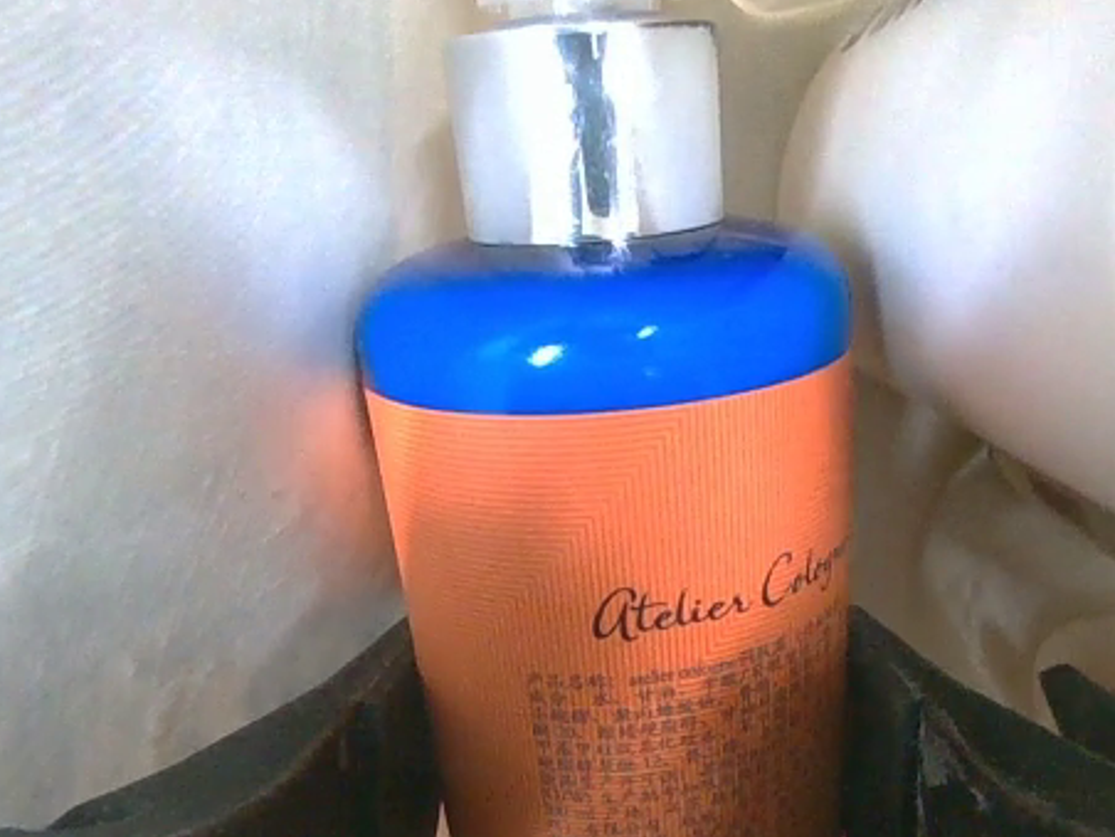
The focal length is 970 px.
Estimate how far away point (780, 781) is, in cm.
11.0
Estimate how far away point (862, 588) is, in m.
0.187
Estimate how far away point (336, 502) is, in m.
0.126
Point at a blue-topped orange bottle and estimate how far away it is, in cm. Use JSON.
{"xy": [608, 378], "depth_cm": 8.7}
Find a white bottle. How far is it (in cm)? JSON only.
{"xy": [1111, 169], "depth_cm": 6.5}
